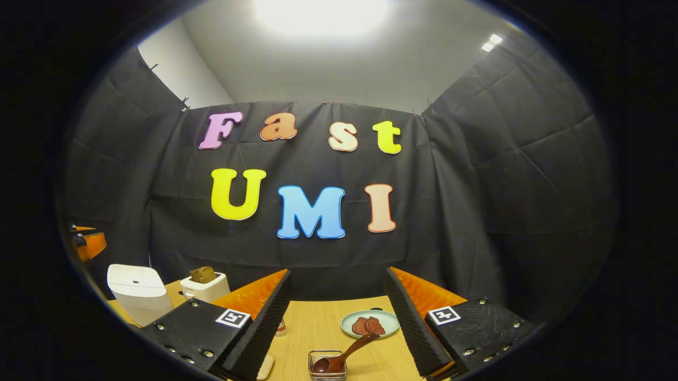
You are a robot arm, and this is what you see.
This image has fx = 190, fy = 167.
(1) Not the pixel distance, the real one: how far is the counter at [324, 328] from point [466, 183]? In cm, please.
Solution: 97.7
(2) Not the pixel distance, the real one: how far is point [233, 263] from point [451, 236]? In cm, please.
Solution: 117.6
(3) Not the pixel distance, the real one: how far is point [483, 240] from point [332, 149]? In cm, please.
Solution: 103.1
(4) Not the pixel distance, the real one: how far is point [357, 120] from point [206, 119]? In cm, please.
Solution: 117.7
